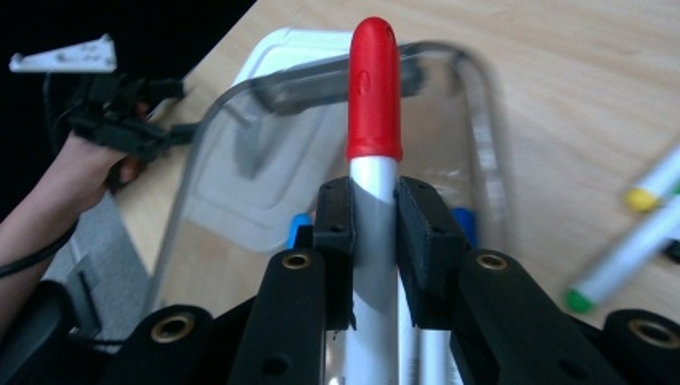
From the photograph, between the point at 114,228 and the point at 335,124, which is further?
the point at 114,228

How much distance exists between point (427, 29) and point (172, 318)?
1.128ft

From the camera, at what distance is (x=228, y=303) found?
1.004 feet

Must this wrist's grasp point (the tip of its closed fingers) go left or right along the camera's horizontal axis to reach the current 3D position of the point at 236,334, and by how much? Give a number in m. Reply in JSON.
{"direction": "left", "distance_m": 0.029}

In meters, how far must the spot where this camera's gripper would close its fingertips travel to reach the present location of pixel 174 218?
0.13

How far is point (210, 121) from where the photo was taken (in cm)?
21.0

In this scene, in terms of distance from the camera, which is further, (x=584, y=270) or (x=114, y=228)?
(x=114, y=228)

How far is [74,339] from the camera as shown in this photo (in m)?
0.45

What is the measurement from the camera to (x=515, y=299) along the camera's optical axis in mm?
62

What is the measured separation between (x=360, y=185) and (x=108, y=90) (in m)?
0.35

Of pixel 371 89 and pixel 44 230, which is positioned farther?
pixel 44 230

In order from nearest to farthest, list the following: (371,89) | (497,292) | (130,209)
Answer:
(497,292)
(371,89)
(130,209)

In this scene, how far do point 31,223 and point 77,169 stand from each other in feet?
0.25

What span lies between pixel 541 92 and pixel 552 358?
269mm

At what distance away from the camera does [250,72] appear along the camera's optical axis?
1.303 ft

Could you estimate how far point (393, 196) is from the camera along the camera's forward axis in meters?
0.10

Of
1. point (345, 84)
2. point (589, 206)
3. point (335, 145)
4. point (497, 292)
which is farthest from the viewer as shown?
point (335, 145)

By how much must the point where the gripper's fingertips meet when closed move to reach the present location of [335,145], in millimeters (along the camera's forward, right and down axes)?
(205, -11, -52)

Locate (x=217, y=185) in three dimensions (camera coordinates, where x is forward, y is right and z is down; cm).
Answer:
(35.5, -12.4, -0.8)

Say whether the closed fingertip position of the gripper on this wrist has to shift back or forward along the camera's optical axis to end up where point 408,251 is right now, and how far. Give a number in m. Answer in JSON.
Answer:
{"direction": "back", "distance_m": 0.022}

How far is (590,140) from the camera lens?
23.9 centimetres

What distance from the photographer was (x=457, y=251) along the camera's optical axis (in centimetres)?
7.5

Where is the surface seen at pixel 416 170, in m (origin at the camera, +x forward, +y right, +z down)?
(0.282, 0.063, -0.018)

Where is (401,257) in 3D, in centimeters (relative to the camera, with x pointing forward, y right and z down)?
(9.7, 1.7, 1.8)

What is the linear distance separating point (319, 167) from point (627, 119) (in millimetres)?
229

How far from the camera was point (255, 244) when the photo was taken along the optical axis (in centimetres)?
31.1

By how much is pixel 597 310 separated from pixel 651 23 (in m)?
0.21
